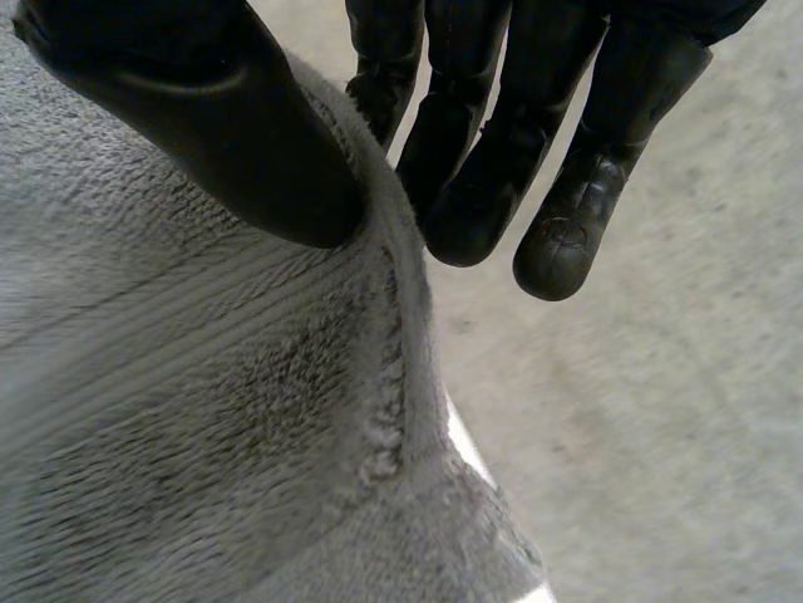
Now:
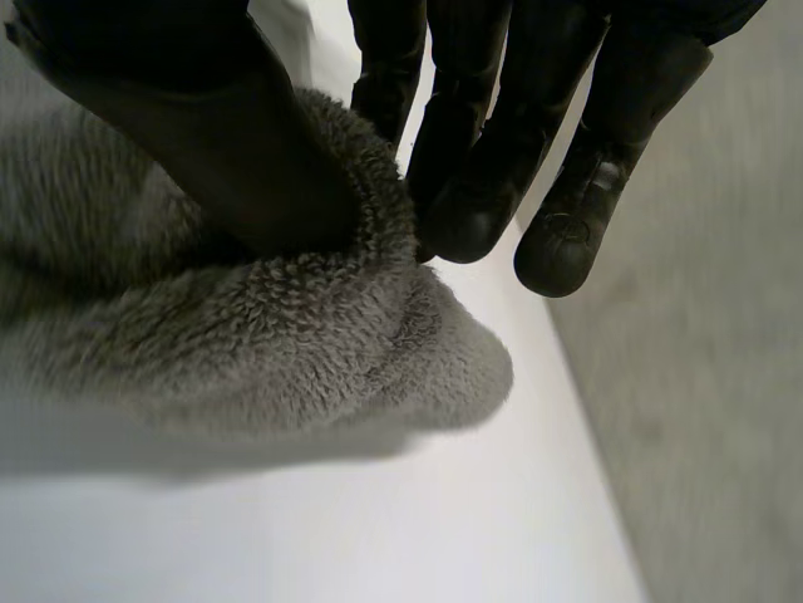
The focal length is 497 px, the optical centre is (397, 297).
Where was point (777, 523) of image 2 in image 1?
[560, 370]
